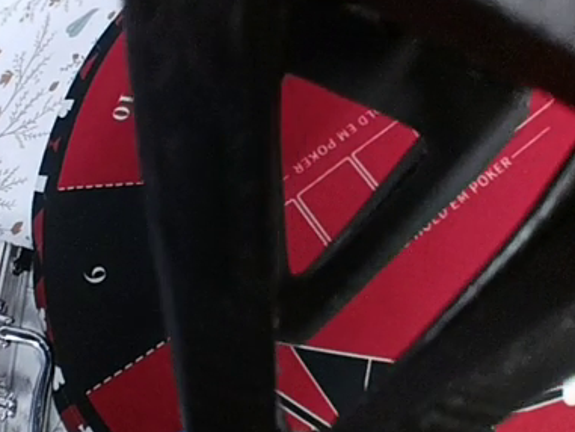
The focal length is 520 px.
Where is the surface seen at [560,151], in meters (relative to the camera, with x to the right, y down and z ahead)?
(0.144, -0.034, 0.244)

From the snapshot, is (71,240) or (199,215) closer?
(199,215)

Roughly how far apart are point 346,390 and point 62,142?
0.816 feet

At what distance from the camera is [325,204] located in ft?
0.891

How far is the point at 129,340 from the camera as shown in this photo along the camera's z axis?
27.9cm

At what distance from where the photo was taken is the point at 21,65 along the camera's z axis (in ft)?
1.239

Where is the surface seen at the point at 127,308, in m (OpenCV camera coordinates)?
(-0.093, 0.053, 0.285)

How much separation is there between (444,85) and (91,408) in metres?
0.262

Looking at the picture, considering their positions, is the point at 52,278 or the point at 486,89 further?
the point at 52,278

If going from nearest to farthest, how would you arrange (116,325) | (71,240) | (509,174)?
(509,174) < (116,325) < (71,240)

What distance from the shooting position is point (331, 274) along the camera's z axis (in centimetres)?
10.5

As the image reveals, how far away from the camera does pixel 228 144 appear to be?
0.036m

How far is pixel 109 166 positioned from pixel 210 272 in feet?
0.976

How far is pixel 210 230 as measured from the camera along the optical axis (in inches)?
1.57

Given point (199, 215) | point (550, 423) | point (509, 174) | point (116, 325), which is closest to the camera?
point (199, 215)

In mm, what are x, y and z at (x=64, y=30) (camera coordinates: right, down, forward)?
(-181, -149, 373)

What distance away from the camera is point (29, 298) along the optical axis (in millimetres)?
314

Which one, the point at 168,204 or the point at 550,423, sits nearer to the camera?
the point at 168,204

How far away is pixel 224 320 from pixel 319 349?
0.217 meters

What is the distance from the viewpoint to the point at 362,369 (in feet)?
0.799

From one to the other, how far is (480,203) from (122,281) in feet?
0.670

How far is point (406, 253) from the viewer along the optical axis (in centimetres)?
25.3
